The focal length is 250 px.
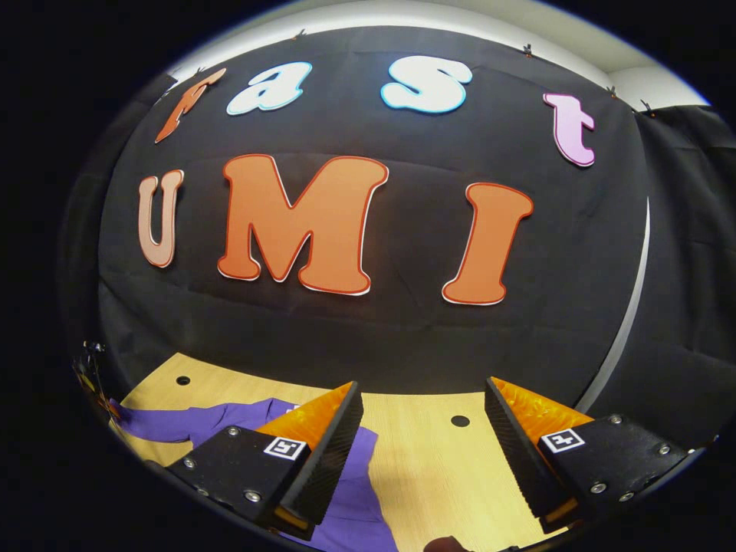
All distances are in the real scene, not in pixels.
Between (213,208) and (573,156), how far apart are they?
858mm

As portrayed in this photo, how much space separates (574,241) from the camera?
449mm

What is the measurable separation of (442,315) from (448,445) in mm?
377

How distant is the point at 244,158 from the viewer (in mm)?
421

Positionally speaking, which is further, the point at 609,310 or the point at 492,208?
the point at 609,310

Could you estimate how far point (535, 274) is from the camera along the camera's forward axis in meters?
0.485

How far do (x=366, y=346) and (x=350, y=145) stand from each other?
50.2 cm

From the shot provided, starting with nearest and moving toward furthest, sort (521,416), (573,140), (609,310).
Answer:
(521,416)
(573,140)
(609,310)

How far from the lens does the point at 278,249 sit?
483 millimetres

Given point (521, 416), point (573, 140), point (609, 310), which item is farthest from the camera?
point (609, 310)

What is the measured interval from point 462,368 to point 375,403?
0.273 metres

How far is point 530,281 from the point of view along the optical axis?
0.493 metres

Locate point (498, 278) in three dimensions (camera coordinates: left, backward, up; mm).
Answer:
(-289, -494, -6)

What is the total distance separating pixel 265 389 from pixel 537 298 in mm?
802

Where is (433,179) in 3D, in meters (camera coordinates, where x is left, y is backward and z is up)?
(-0.118, -0.428, 0.212)

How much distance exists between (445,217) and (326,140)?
296 mm

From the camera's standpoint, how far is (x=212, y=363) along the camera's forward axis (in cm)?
63.8

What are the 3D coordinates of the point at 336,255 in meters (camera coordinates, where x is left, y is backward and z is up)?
(0.063, -0.484, 0.045)

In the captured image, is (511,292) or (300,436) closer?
(300,436)

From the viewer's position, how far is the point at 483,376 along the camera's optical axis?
1.992 ft

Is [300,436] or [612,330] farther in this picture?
[612,330]

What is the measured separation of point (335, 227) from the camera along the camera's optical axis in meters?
0.463

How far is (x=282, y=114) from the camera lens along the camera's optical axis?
39.7cm
